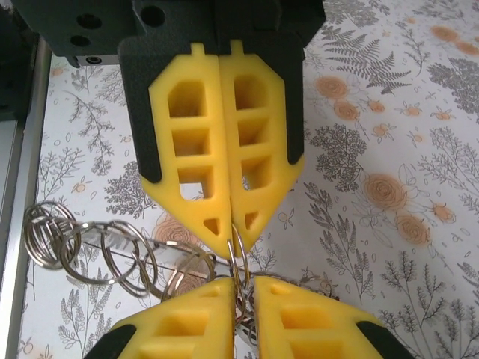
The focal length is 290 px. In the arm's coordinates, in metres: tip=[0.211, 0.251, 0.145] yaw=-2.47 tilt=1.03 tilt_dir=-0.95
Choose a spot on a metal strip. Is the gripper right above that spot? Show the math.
Metal strip: pixel (13, 280)
Going straight down, the gripper lands at: (228, 335)
Offset right in the picture ≈ -0.159 m
Offset up in the picture ≈ 0.036 m
Picture right, in the arm's axes = (cos(yaw), sin(yaw)) = (cos(-2.47), sin(-2.47)) = (-0.783, -0.622)
Picture up, in the arm's axes = (-sin(yaw), cos(yaw)) = (0.622, -0.783)
Move = offset right * picture right + offset up * picture up = -0.159 * (-0.783, -0.622) + 0.036 * (0.622, -0.783) = (0.147, 0.071) m
Target = tip + move = (0.211, 0.251) + (0.147, 0.071) = (0.358, 0.322) m
Length of the move = sqrt(0.147^2 + 0.071^2) = 0.163 m
Lined up (within 0.02 m)? 0.163 >= 0.02, so no
